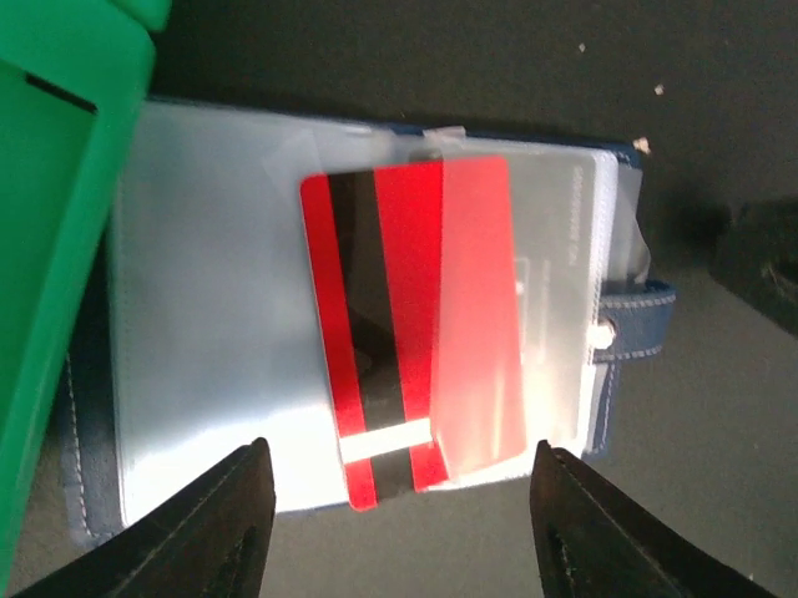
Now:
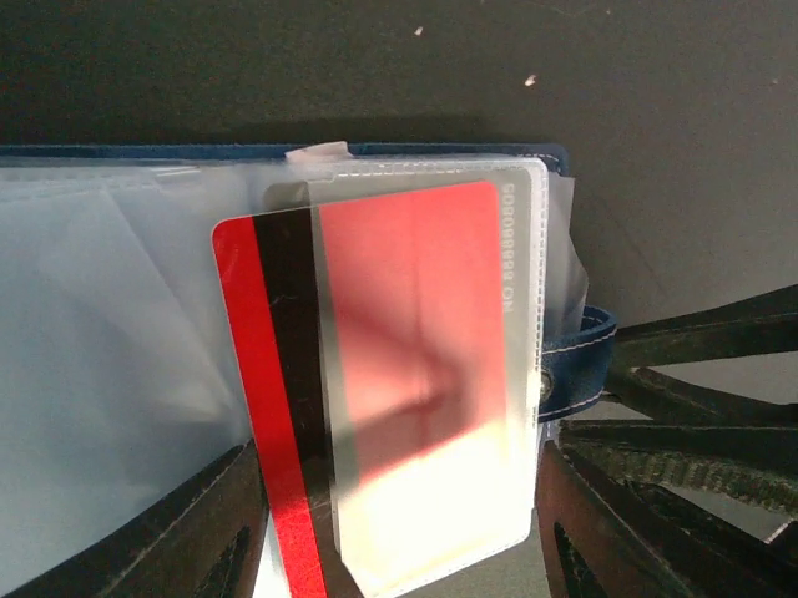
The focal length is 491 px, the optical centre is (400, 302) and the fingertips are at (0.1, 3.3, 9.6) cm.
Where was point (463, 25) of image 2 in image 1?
[612, 45]
